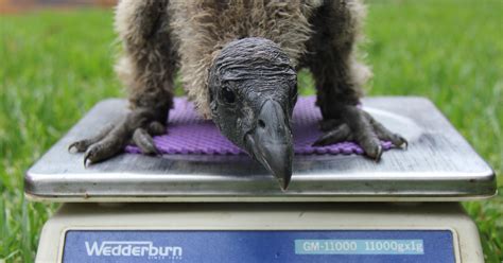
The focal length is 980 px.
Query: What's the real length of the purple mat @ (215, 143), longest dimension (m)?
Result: 0.15m.
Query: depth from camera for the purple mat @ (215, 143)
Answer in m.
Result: 0.51m, roughly.
